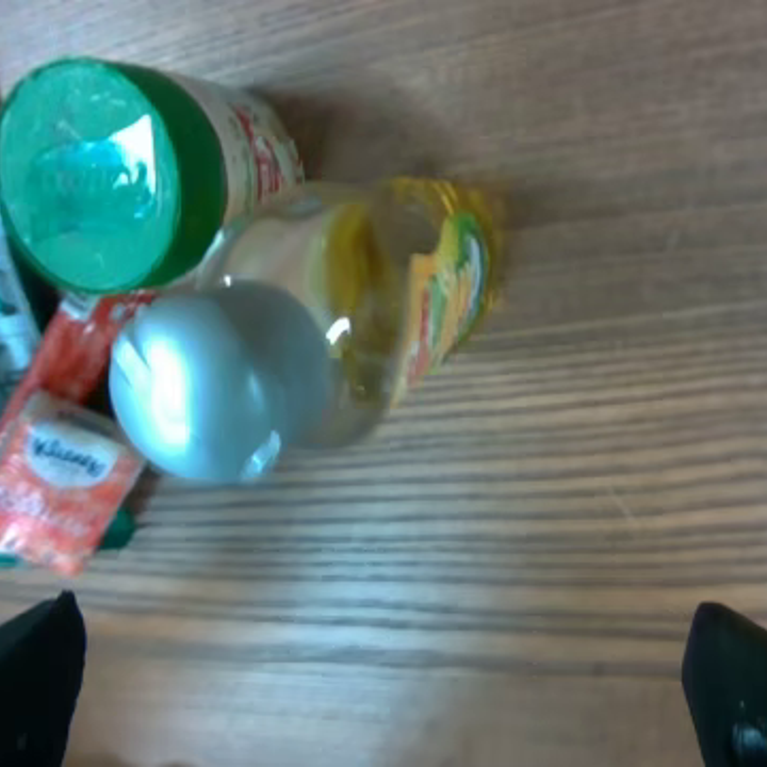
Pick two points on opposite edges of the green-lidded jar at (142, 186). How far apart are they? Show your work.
Real span ≈ 6.1 cm
Opposite edges: (127, 288), (160, 73)
Apparent span = √((160 - 127)² + (288 - 73)²) = 218 px
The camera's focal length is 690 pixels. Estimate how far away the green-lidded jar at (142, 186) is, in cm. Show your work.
Depth = focal length · real span / apparent span = 690 · 6.1 / 218 = 19.3 cm
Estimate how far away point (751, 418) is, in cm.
23.6
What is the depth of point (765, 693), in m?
0.075
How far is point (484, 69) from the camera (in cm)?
23.2
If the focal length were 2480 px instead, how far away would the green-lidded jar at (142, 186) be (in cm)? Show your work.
Depth = focal length · real span / apparent span = 2480 · 6.1 / 218 = 69.4 cm
